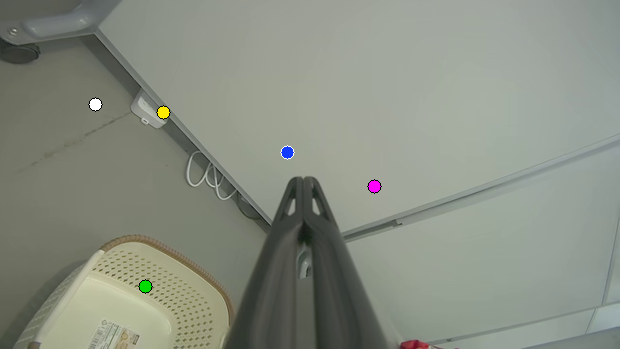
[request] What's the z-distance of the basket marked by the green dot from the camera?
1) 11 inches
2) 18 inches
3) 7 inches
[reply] 2
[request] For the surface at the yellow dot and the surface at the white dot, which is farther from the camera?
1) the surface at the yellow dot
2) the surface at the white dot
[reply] 1
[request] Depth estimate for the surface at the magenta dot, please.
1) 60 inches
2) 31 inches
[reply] 2
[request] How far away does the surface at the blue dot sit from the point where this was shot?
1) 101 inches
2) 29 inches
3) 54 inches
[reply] 2
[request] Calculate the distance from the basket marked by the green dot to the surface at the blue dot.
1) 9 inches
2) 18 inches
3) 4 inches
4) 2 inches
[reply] 2
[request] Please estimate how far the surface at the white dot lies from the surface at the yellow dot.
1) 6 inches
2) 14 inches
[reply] 1
